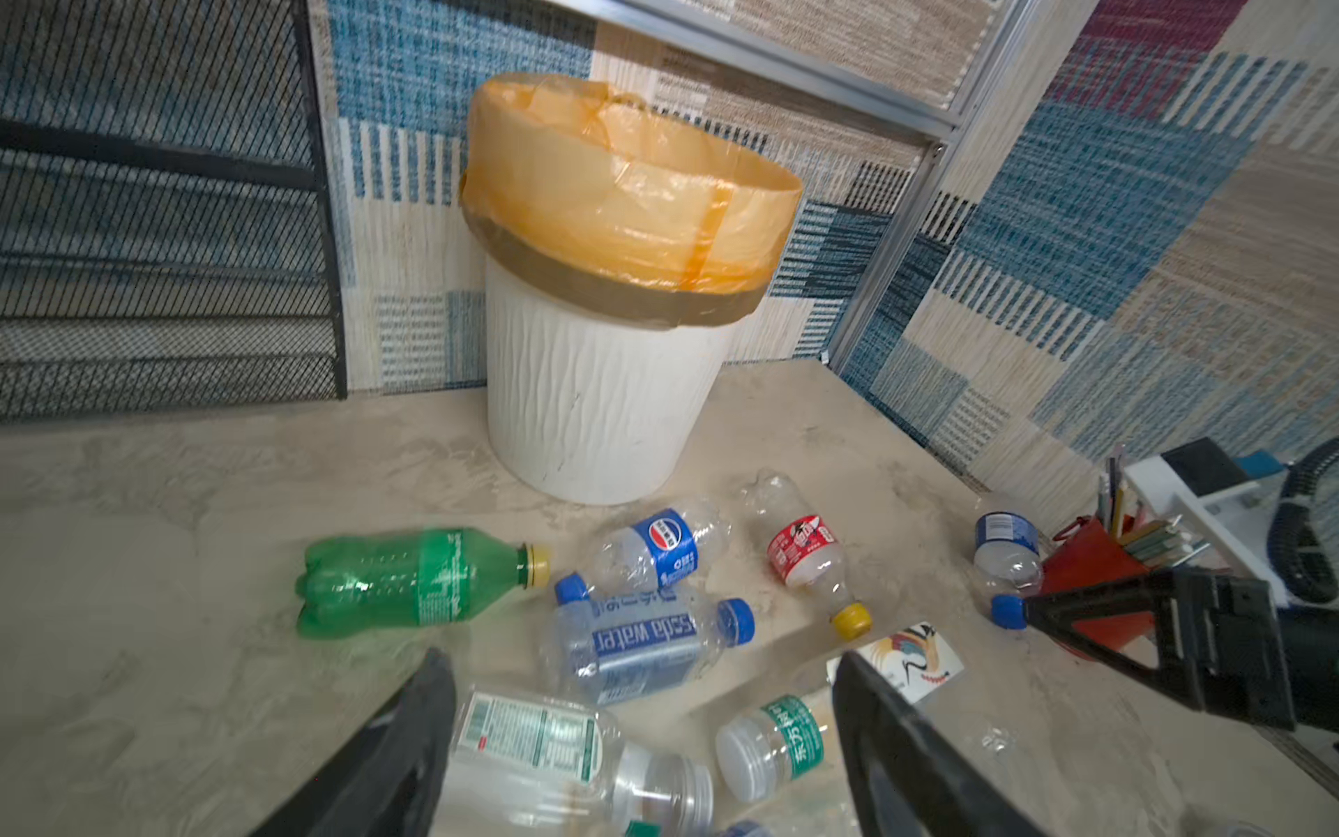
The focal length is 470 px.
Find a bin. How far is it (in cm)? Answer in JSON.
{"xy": [630, 219], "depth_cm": 28.8}
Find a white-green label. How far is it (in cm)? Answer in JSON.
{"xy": [541, 736], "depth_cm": 25.2}
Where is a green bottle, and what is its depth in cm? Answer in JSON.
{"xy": [429, 577], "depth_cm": 31.2}
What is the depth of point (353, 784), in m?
0.063
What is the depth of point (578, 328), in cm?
34.6
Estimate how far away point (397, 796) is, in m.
0.075
